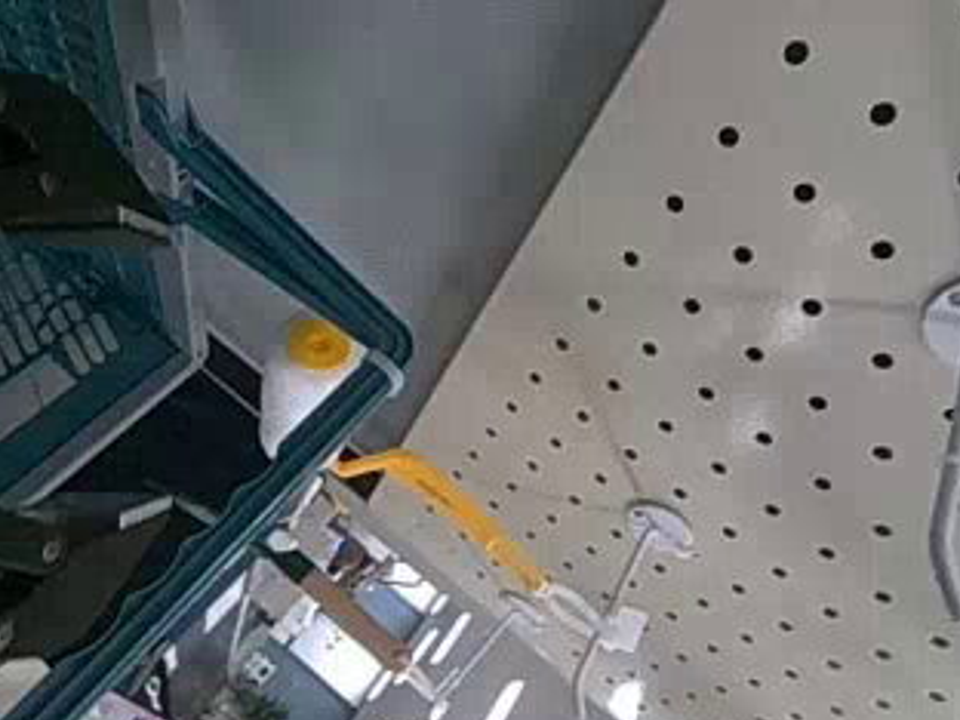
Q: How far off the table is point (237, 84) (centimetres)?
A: 0.0
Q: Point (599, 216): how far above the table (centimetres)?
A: 2.8
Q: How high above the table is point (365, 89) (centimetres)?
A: 0.0
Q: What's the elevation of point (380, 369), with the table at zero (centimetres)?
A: 12.1
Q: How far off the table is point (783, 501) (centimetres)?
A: 2.8
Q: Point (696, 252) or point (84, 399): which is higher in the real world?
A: point (84, 399)
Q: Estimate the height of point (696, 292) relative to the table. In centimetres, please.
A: 2.8
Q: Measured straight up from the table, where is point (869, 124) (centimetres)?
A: 2.8
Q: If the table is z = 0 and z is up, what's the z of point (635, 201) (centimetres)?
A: 2.8
